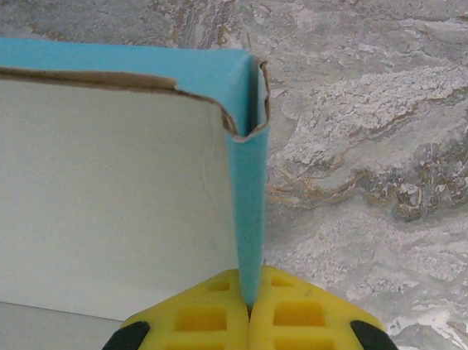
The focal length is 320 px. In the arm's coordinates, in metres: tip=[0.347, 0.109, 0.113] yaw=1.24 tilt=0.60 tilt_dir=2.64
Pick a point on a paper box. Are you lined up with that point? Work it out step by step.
Paper box: at (110, 213)
Going straight down, the gripper lands at: (230, 249)
Gap right in the image ≈ -0.052 m
Gap up in the image ≈ 0.021 m
Image right, in the arm's axes = (cos(yaw), sin(yaw)) = (cos(1.24), sin(1.24)) = (0.325, 0.946)
Image up, in the arm's axes = (-sin(yaw), cos(yaw)) = (-0.946, 0.325)
Move = gap right × image right + gap up × image up = -0.052 × (0.325, 0.946) + 0.021 × (-0.946, 0.325) = (-0.037, -0.042) m
Goal = tip + move = (0.347, 0.109) + (-0.037, -0.042) = (0.310, 0.067) m
Distance to move = √((-0.037)² + (-0.042)²) = 0.056 m
Lined up (within 0.02 m)? 0.056 ≥ 0.02, so no
